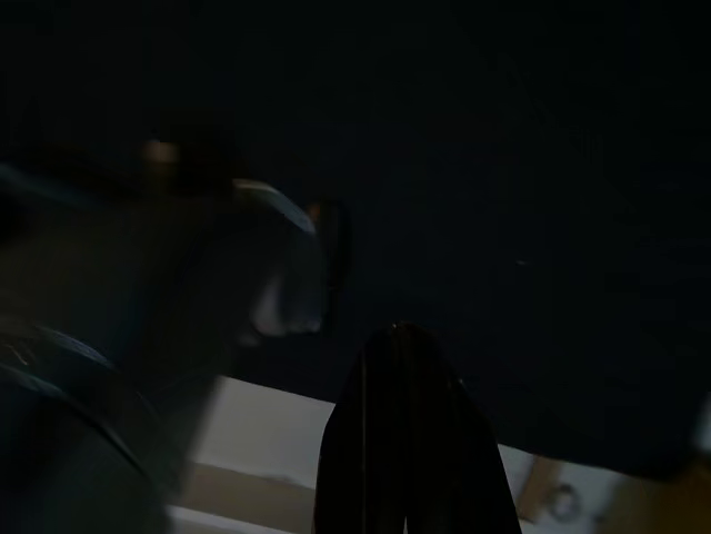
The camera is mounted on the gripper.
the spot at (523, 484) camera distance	65.6 cm
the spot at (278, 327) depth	28.5 cm
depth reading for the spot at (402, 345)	8.8 cm
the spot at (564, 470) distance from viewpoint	64.7 cm
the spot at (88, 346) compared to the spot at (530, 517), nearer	the spot at (88, 346)
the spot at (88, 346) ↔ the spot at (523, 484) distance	69.3 cm
